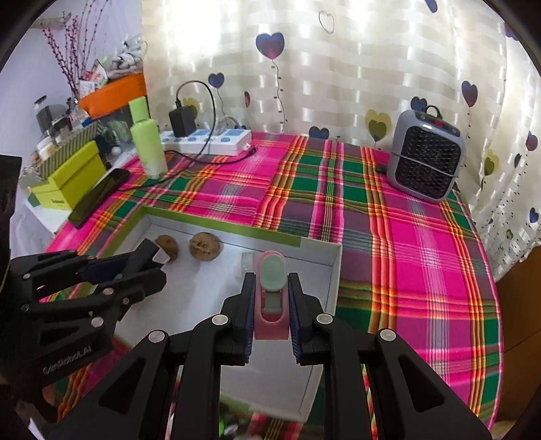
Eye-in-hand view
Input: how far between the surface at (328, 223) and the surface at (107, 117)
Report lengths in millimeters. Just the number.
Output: 596
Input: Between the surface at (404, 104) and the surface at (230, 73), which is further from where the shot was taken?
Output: surface at (230, 73)
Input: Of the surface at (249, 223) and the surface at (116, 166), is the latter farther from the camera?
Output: yes
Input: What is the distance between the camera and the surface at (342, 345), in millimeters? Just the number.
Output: 62
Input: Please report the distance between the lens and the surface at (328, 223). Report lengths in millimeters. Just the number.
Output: 240
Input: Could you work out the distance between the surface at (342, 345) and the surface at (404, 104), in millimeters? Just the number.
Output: 464
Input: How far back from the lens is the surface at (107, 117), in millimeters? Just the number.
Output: 374
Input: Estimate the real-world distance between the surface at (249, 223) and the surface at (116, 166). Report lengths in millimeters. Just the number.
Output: 433
